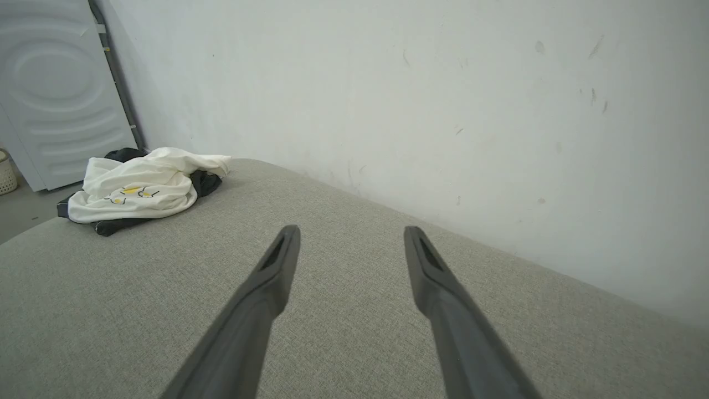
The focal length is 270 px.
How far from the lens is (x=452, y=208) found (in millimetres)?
527

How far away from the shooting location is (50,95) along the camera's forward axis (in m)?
1.141

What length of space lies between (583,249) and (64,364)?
64.5 centimetres

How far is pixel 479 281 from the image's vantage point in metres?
0.317

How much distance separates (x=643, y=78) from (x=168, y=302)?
0.584 m

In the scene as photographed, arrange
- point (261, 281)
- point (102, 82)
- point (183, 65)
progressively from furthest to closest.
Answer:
point (102, 82)
point (183, 65)
point (261, 281)

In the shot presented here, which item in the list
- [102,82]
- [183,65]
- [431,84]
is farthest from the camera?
[102,82]

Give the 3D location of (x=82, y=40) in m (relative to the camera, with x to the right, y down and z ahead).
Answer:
(-1.206, -0.709, 1.167)

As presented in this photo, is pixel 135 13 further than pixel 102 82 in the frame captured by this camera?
No

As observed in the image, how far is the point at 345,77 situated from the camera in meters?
0.563

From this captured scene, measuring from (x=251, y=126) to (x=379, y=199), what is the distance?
0.480 metres

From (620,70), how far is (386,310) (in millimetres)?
395

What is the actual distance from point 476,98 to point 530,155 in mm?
120

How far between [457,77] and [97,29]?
1643mm

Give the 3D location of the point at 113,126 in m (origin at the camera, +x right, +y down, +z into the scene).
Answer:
(-1.214, -0.366, 1.367)

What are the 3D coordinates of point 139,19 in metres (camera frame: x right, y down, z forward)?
(-0.819, -0.696, 1.026)

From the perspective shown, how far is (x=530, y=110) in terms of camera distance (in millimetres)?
388

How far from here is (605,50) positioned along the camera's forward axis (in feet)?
1.029

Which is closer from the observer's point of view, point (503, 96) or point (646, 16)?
point (646, 16)

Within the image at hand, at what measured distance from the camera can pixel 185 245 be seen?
348 mm

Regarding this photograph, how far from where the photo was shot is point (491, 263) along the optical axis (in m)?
0.352

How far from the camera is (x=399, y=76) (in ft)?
1.613

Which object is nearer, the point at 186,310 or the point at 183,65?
the point at 186,310
